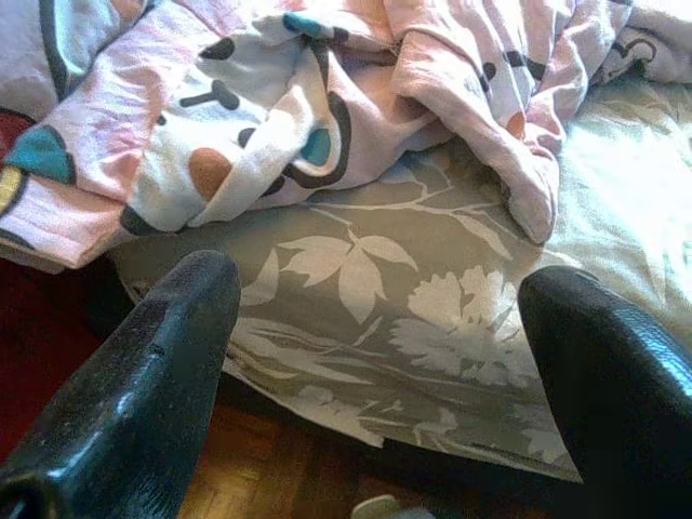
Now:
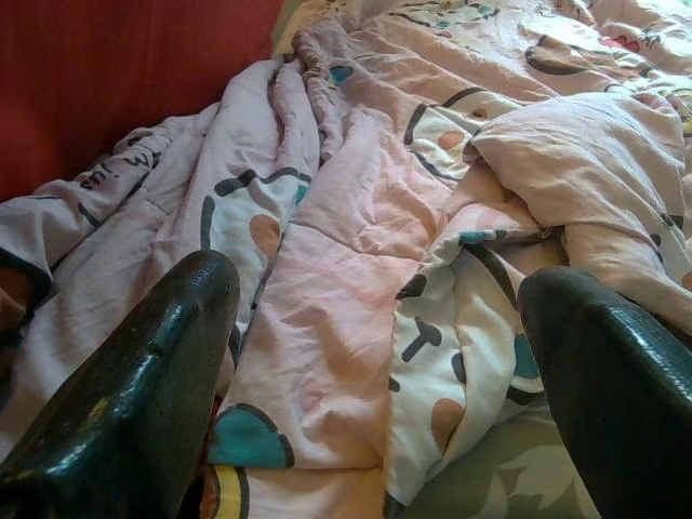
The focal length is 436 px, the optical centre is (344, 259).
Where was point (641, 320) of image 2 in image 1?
on the gripper
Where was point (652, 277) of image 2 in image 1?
[453, 90]
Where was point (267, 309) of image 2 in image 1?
[104, 60]
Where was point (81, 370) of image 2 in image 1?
on the gripper
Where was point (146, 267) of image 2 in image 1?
out of view
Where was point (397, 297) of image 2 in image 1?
[200, 54]
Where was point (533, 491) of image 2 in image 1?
[303, 270]
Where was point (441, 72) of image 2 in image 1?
out of view
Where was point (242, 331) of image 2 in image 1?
[74, 73]
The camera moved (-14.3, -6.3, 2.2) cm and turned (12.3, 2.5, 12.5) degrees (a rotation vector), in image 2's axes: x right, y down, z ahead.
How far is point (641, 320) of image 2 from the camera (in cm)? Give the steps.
In image 1: it moves with the camera, so can't triangulate
Estimated depth ~ 6.9 cm
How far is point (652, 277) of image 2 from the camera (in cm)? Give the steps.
In image 1: (453, 90)
Lens distortion: small
Without the rotation = (453, 90) rotated by (-12.3, -2.5, -12.5) degrees = (401, 175)
Shift in x = 401 - 652 = -251 px
Pixels from centre = 401 - 344 = 57 px
Depth = (focal length * move right - pixels from centre * move ahead) / shift = (436 * (-14.3) - 57 * 2.2) / (-251) = (-6234.8 - 125.4) / (-251) = -6360.2 / (-251) = 25.3 cm
